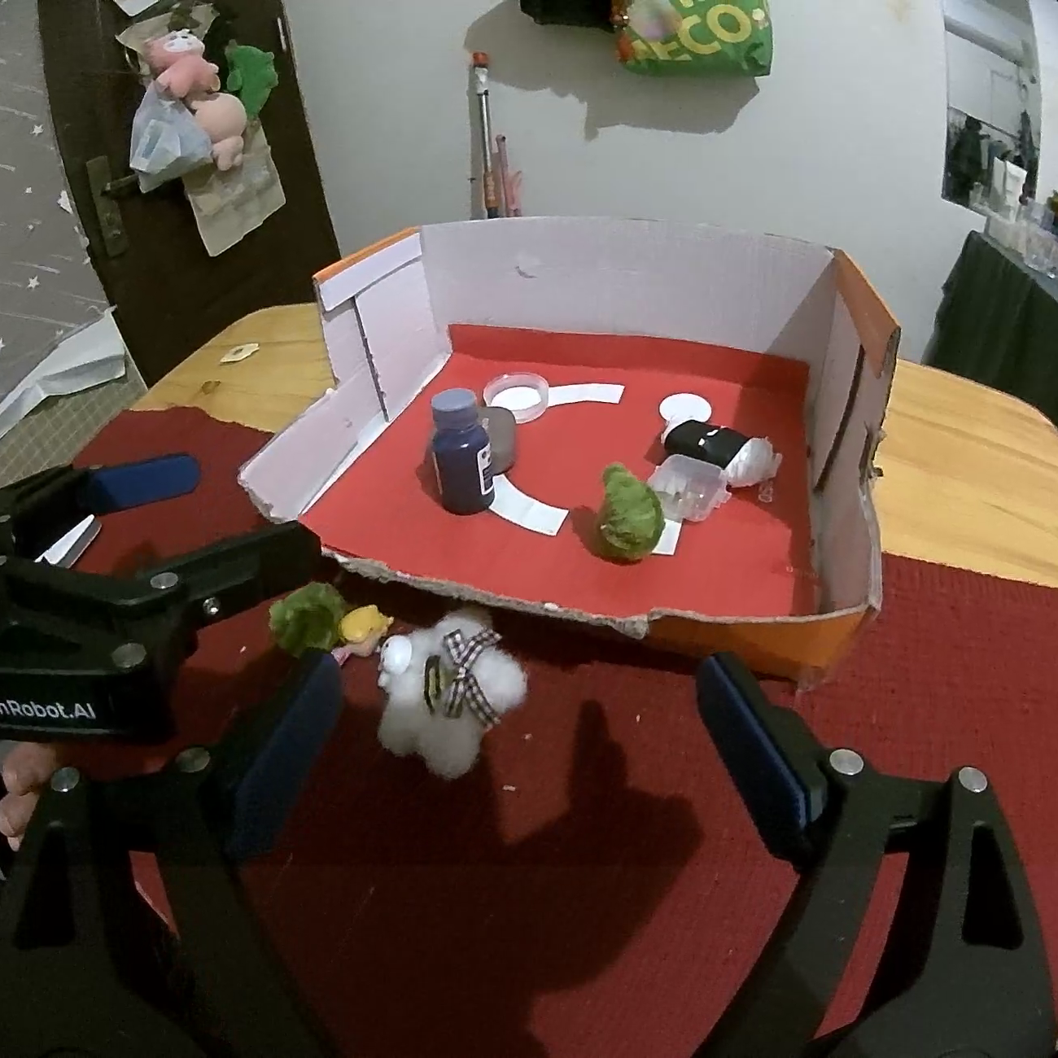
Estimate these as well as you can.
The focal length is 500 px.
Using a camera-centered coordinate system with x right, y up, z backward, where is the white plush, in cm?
(-2.1, -5.9, -15.7)

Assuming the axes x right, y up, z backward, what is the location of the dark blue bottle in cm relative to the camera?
(-2.5, 2.5, -23.0)

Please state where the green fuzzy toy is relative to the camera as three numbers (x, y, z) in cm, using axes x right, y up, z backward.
(4.5, 0.1, -19.7)

